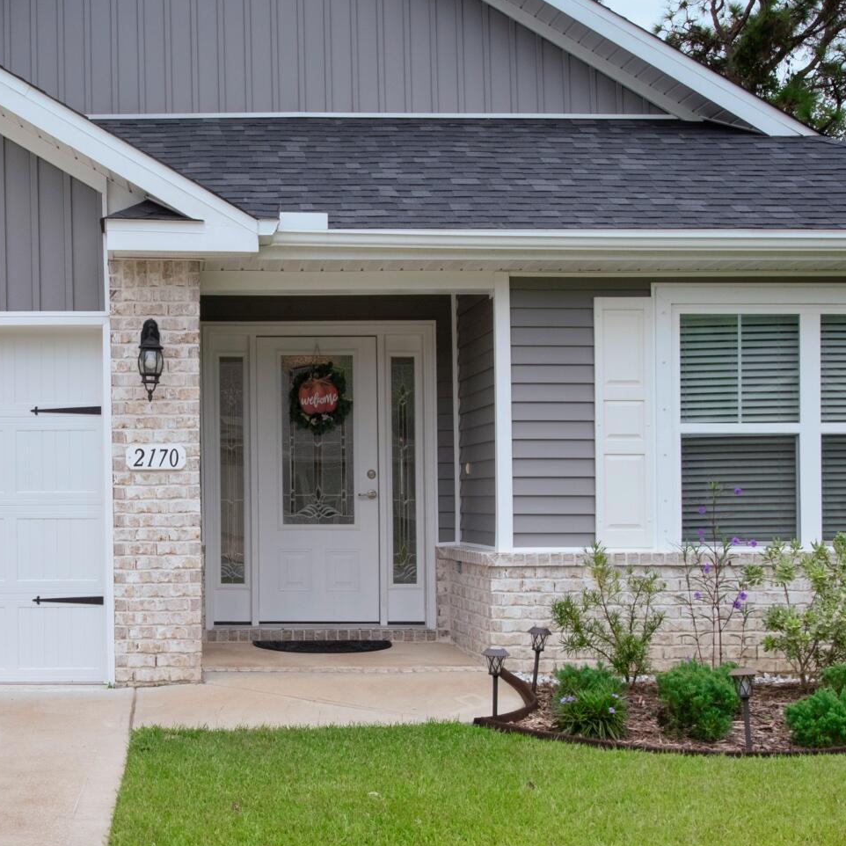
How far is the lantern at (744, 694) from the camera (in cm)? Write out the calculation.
Opposite edges: (749, 667), (745, 753)
Real span ~ 38.3 cm
Span in the image = sqrt((749 - 745)**2 + (753 - 667)**2) = 86 px
Focal length ~ 1570 px
Distance = focal length * real span / span in the image = 1570 * 38.3 / 86 = 699.2 cm
